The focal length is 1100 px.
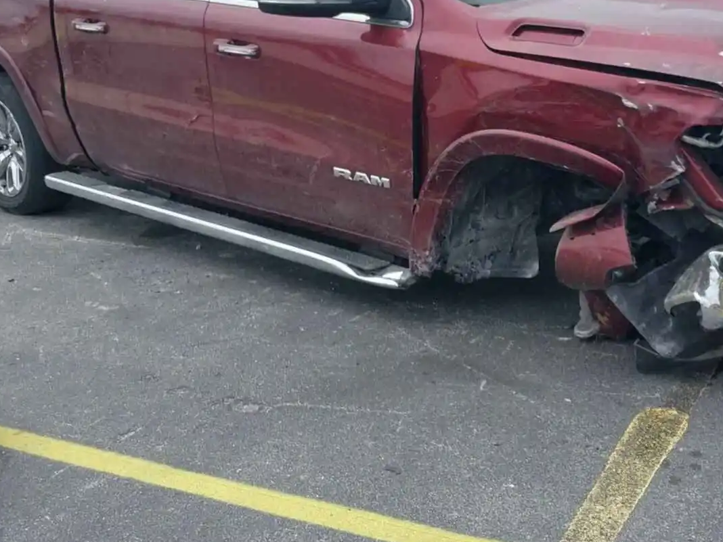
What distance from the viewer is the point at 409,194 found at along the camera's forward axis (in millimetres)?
4352

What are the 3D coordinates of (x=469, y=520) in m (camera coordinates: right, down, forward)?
(0.33, 0.75, 3.32)

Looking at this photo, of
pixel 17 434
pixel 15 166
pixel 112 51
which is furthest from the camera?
pixel 15 166

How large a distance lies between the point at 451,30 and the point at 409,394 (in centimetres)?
137

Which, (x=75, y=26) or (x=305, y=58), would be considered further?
(x=75, y=26)

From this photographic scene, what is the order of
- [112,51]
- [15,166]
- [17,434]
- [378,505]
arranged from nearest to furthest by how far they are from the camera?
1. [378,505]
2. [17,434]
3. [112,51]
4. [15,166]

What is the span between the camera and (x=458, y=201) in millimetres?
4225

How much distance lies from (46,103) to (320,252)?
2151mm

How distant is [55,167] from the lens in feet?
21.6

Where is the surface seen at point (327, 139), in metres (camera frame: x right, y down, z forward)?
(-0.14, -0.55, 4.58)

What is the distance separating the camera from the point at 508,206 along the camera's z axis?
447 cm

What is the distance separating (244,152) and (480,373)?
4.99 ft

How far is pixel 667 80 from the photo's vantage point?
3.41 meters

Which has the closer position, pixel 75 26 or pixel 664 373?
pixel 664 373

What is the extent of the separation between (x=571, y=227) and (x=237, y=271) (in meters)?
2.22

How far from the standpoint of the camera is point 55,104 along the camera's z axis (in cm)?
599

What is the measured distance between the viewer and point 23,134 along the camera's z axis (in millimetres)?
6419

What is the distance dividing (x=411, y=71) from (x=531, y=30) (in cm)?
53

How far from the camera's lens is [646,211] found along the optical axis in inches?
146

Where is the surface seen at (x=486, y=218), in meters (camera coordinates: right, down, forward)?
(0.51, -0.21, 4.45)

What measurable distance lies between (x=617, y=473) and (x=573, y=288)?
2.87 feet

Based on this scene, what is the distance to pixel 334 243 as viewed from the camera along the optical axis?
5073 millimetres

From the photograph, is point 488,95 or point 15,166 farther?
point 15,166
